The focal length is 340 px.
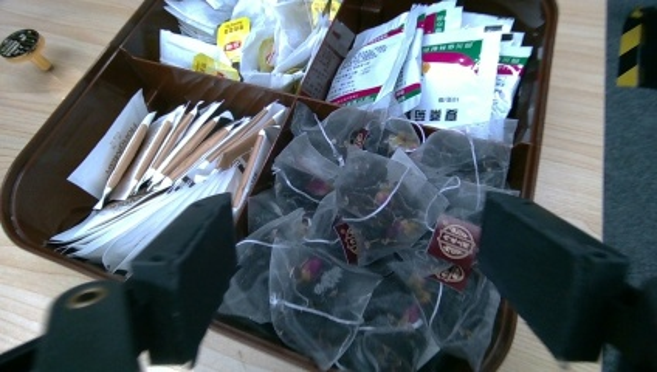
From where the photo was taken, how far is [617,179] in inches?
35.63

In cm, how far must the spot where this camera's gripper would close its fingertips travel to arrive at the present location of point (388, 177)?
5.3

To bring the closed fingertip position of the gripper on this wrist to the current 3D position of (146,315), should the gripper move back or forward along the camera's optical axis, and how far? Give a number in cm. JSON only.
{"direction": "back", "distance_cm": 5.0}

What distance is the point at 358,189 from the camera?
0.538 ft

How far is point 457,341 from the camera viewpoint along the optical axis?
138mm

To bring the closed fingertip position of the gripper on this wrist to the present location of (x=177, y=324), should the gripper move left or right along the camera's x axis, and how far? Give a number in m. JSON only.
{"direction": "left", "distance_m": 0.037}

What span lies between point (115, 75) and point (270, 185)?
12.9cm

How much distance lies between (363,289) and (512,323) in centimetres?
6.1

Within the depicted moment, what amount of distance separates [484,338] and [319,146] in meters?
0.11

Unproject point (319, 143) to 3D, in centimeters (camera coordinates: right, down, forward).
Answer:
(-0.4, -2.2, 17.4)

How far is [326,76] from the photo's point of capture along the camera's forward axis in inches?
8.91

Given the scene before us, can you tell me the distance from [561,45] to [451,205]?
20.1 cm

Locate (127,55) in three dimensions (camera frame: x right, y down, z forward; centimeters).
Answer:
(-12.9, -8.4, 21.6)

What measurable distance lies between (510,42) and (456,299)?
0.17 metres

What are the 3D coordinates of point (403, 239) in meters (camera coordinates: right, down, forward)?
(0.035, 0.025, 0.155)

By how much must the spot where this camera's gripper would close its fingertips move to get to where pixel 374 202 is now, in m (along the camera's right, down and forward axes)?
(0.013, 0.001, 0.048)

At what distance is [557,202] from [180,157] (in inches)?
9.20

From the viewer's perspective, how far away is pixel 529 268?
7.7 centimetres

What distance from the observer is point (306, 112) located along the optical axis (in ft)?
0.64

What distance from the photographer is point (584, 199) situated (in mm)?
210

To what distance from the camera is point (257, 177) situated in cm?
17.7

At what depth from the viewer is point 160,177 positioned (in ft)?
0.64

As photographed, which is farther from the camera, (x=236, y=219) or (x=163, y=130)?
(x=163, y=130)

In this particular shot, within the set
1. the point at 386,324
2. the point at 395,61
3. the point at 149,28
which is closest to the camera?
the point at 386,324

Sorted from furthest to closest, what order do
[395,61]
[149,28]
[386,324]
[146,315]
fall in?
[149,28] → [395,61] → [386,324] → [146,315]

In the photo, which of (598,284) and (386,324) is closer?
(598,284)

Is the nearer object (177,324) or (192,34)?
(177,324)
